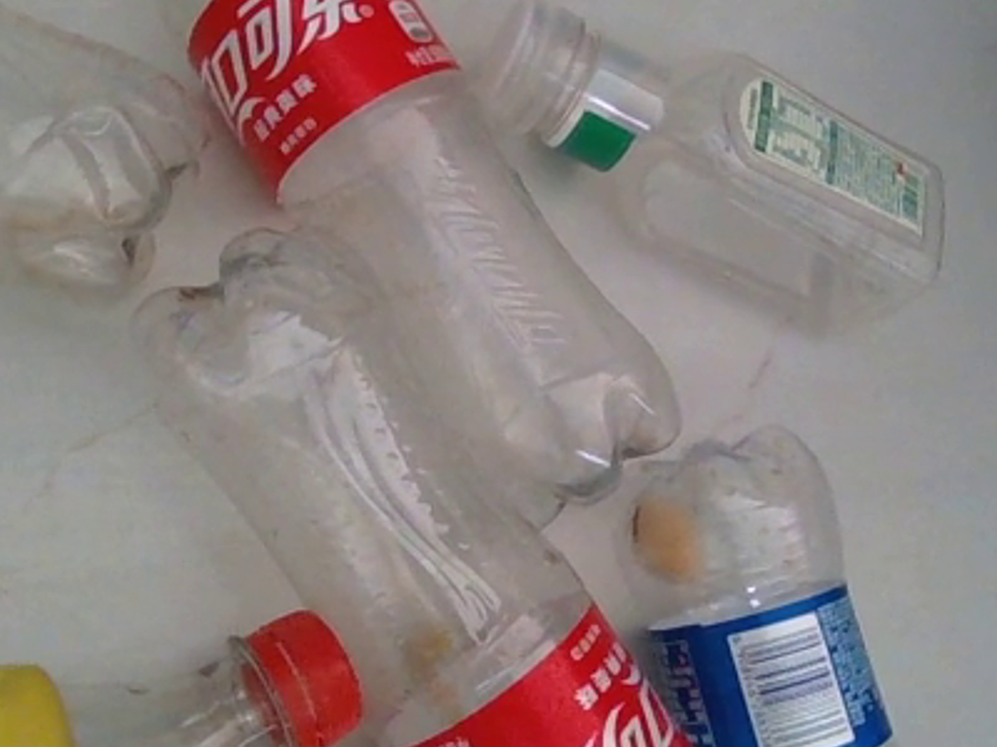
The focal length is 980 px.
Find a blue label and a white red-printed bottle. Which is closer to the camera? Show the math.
Blue label: pixel (773, 698), depth ≈ 24.6 cm
White red-printed bottle: pixel (529, 735), depth ≈ 20.7 cm
Compare the depths: 20.7 < 24.6
Closer to the camera: white red-printed bottle
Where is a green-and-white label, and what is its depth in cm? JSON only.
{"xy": [791, 128], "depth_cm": 31.1}
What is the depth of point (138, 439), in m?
0.248
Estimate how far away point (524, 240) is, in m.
0.255
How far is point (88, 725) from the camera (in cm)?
19.4
